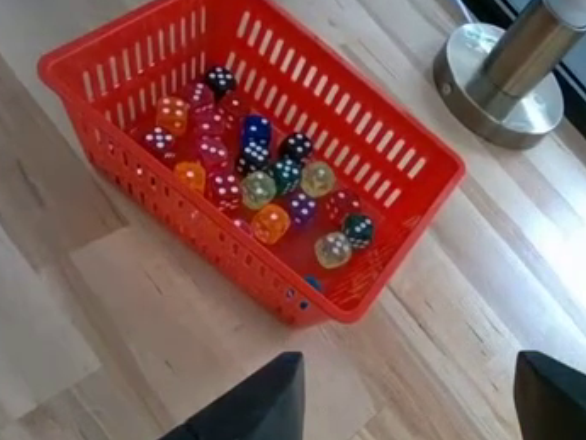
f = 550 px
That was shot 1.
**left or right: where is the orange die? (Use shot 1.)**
left

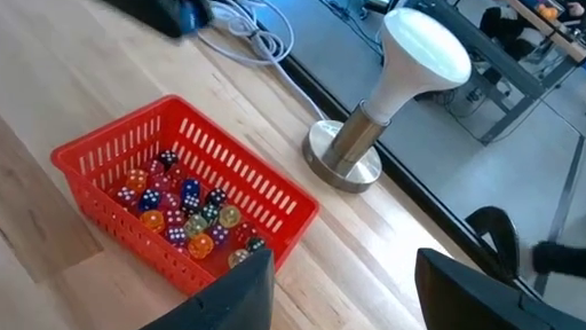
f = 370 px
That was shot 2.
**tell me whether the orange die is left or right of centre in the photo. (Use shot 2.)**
left

